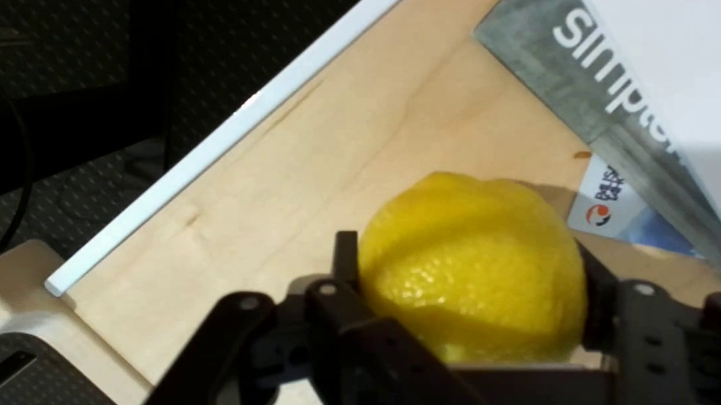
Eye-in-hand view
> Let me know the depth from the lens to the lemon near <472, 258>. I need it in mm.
122 mm
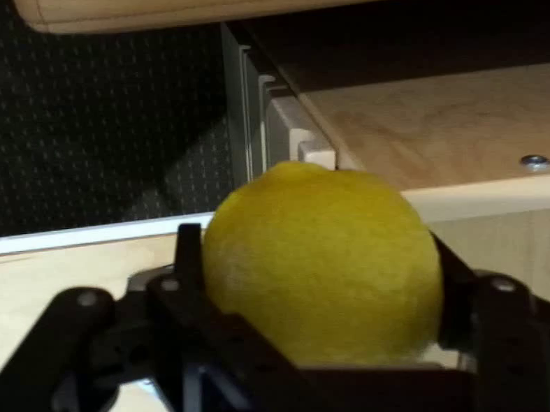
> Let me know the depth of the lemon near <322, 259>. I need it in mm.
131 mm
